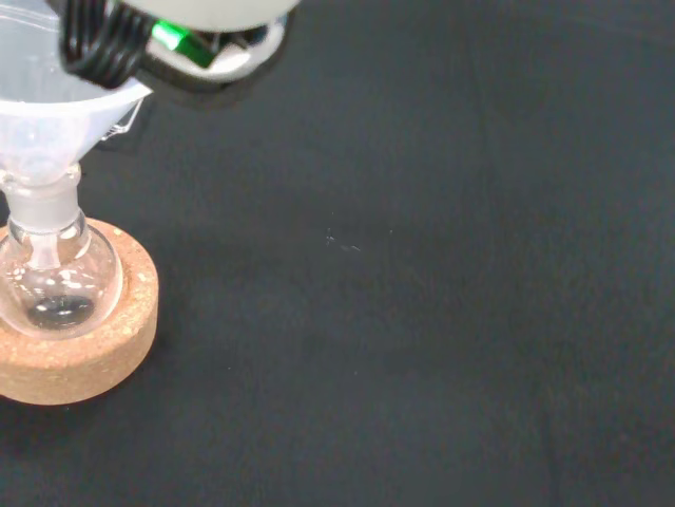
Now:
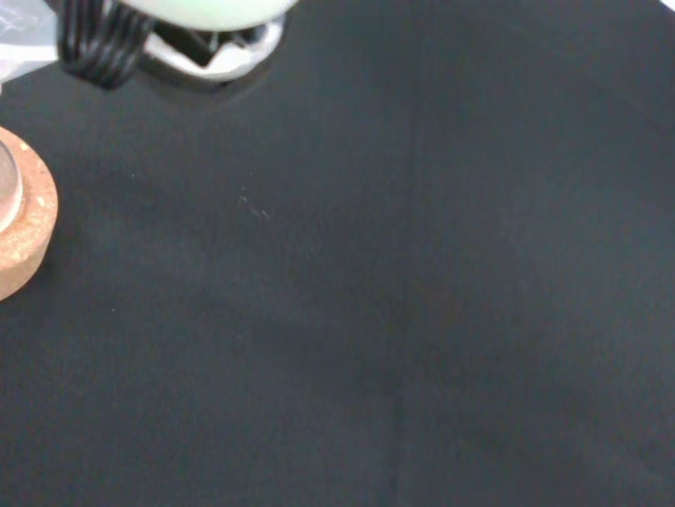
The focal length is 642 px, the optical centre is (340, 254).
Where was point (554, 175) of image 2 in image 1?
[650, 146]
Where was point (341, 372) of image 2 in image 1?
[469, 389]
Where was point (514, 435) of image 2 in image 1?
out of view
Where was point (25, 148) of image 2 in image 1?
[119, 232]
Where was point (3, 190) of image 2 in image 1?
[105, 275]
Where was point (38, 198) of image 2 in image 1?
[138, 274]
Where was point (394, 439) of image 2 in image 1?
[546, 450]
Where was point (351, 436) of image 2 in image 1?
[498, 454]
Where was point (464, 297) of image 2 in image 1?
[585, 288]
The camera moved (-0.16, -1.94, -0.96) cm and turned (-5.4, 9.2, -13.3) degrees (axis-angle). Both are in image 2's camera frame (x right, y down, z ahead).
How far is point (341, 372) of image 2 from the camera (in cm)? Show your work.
In image 1: (469, 389)
Lens distortion: small
Corrected for the turn = (469, 389) rotated by (5.4, -9.2, 13.3) degrees = (337, 339)
Disparity in y = 339 − 372 = -33 px
Pixels from centre = 339 − 254 = 85 px
Depth = (focal length × move down − pixels from centre × move ahead) ÷ disparity = (642 × (-1.94) − 85 × (-0.96)) ÷ (-33) = (-1245.48 − (-81.6)) ÷ (-33) = -1163.88 ÷ (-33) = 35.3 cm
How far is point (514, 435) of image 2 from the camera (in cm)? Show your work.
In image 1: out of view, so can't triangulate
Depth by eye ≈ 38.8 cm
